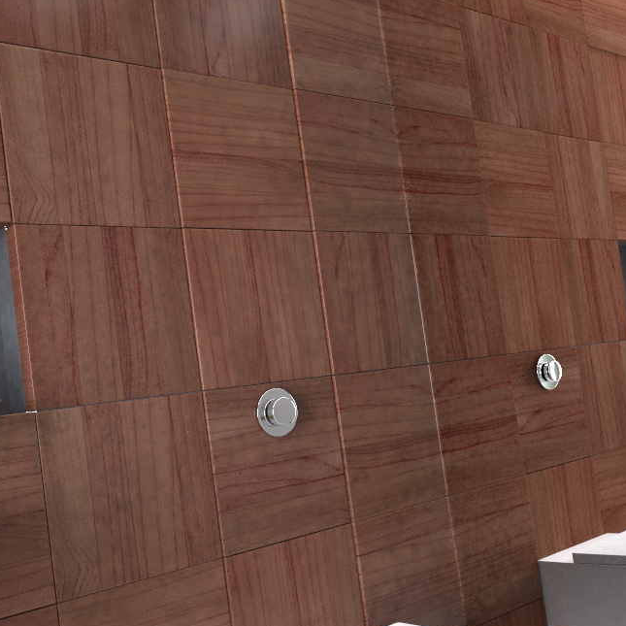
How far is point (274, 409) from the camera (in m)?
1.72
